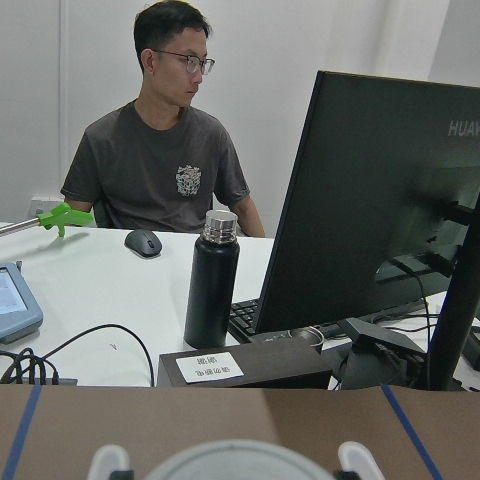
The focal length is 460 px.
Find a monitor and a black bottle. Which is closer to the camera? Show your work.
Monitor: at (395, 150), depth ~ 52.8 cm
Black bottle: at (215, 259), depth ~ 69.0 cm
Comparison: 52.8 < 69.0
Answer: monitor
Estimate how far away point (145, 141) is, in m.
1.357
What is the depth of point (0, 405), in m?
0.467
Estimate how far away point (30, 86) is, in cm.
213.5
